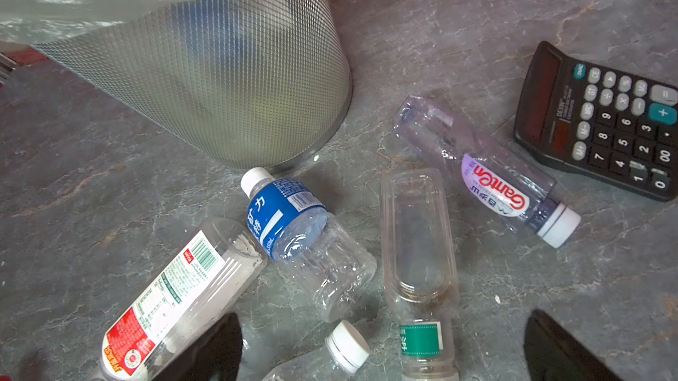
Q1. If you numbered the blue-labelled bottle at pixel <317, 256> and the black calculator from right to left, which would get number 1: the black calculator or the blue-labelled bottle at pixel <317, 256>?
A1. the black calculator

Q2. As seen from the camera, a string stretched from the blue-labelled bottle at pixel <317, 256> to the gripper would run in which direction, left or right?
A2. right

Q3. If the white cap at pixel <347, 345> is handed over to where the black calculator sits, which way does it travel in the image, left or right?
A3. right

